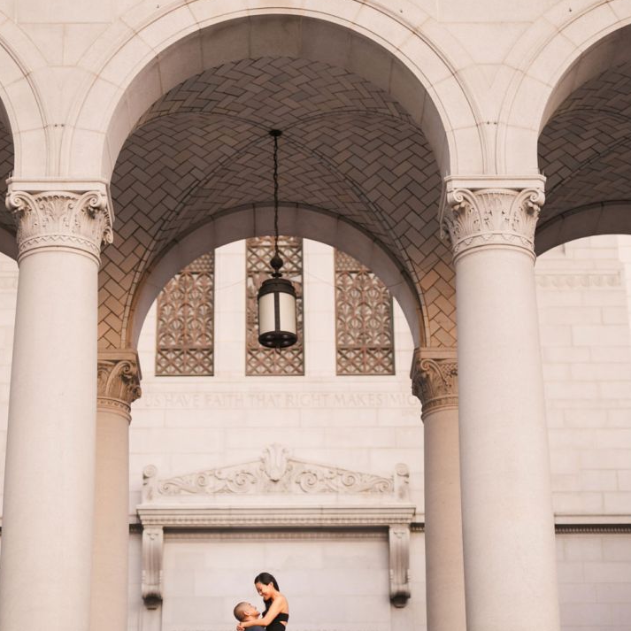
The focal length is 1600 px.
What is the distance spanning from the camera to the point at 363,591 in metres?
25.3

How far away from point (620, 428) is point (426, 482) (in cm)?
738

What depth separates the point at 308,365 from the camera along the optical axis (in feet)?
88.2

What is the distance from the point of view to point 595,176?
69.5ft

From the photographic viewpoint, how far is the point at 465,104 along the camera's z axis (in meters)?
16.4

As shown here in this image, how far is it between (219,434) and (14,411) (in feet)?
36.0

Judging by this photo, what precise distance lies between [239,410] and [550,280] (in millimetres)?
5790

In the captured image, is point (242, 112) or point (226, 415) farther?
point (226, 415)

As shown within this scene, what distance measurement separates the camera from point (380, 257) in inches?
860

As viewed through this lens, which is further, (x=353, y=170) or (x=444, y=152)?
(x=353, y=170)

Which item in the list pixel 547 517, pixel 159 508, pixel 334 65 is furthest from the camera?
pixel 159 508

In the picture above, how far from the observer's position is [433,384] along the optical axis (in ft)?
67.5

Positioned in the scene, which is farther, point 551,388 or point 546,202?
point 551,388

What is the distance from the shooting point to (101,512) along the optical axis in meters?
19.8

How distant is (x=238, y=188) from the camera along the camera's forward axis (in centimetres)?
2152

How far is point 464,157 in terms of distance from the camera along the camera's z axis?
1628 centimetres

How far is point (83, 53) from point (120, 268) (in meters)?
5.17

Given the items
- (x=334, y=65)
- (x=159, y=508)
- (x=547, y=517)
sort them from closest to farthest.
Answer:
(x=547, y=517)
(x=334, y=65)
(x=159, y=508)

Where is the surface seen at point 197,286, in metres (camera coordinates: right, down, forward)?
(-2.04, -0.51, 27.58)

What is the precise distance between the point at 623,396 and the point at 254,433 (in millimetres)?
6207

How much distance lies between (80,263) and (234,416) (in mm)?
10781

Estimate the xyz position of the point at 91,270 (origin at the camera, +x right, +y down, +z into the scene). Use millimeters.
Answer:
(-2252, -454, 16010)

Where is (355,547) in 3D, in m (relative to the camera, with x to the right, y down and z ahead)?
(0.64, 3.70, 25.44)
